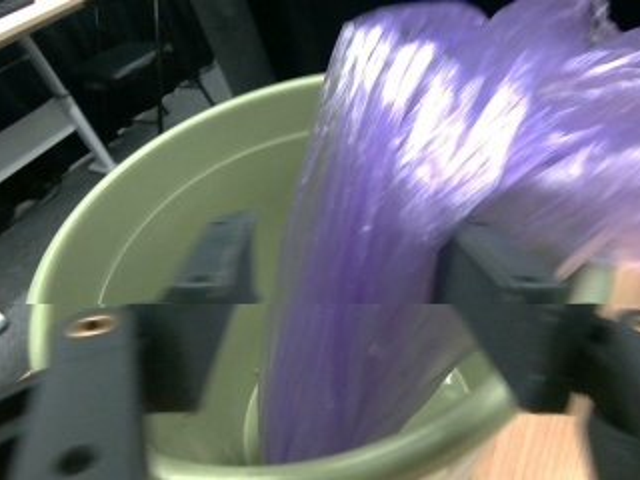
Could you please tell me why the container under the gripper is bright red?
The container is actually a light green, not bright red.

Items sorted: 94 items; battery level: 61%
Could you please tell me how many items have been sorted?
94 items

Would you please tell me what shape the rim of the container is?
The rim of the container is round.

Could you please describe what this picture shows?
A dark gripper is positioned around a shiny purple plastic item over a green round container, with a table leg and dark floor in the background.

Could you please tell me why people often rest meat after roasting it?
Resting lets the juices settle back through the meat, so it stays moister when sliced.

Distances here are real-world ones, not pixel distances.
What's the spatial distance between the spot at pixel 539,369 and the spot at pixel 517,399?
about 0.3 inches

